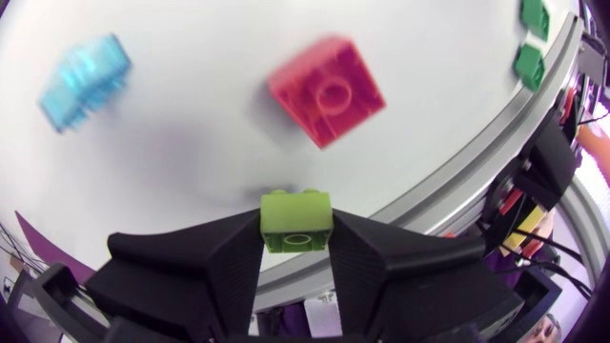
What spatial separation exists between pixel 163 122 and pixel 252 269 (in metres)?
0.076

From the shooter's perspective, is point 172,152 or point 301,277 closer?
point 172,152

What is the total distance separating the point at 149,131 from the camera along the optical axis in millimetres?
87

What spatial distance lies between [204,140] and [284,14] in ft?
0.217

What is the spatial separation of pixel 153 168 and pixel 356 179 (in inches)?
4.74

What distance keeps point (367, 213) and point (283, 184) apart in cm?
7.9

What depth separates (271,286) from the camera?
17.6 centimetres

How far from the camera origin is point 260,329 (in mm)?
165

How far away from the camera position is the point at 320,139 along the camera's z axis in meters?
0.081

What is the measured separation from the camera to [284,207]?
9.4cm

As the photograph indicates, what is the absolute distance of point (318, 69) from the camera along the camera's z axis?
69 millimetres

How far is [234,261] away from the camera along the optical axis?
0.190 feet

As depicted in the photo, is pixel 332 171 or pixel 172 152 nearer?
pixel 172 152

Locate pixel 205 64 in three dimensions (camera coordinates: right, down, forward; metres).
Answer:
(-0.036, -0.036, 0.076)

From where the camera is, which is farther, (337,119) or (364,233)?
(337,119)

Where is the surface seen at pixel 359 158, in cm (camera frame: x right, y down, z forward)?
(3.7, 0.2, 12.1)

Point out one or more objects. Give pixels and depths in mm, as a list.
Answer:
- lime-green plastic duplo brick (296, 214): 92 mm

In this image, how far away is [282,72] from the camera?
3.00 inches
